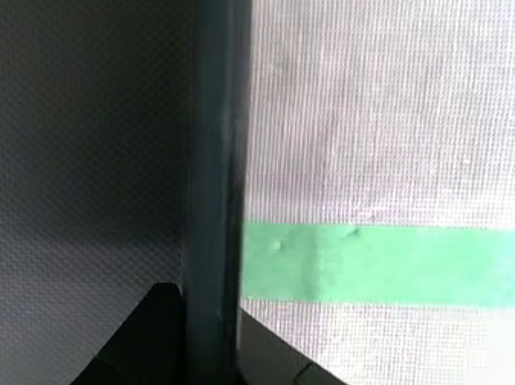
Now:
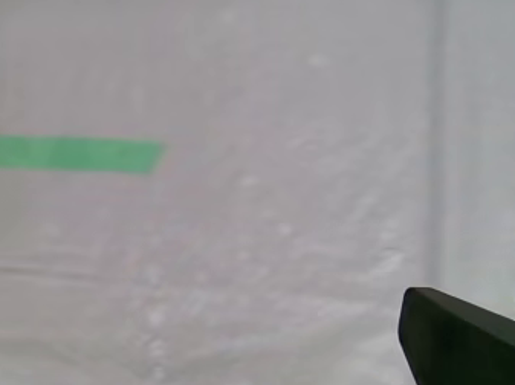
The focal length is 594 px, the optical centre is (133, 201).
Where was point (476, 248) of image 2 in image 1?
out of view
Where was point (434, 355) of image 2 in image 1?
on the gripper
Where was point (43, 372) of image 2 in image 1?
out of view
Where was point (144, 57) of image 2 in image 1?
out of view
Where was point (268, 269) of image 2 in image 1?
out of view
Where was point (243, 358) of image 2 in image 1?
out of view
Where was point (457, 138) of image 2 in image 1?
out of view
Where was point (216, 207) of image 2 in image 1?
out of view
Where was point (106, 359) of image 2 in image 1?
out of view
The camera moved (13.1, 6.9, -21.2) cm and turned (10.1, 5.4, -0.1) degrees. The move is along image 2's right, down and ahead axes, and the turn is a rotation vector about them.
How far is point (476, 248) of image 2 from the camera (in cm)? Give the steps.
Same point in image 1: out of view, so can't triangulate
Depth ≈ 34.4 cm
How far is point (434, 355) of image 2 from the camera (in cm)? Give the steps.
Same point in image 1: it moves with the camera, so can't triangulate
Depth ≈ 9.6 cm
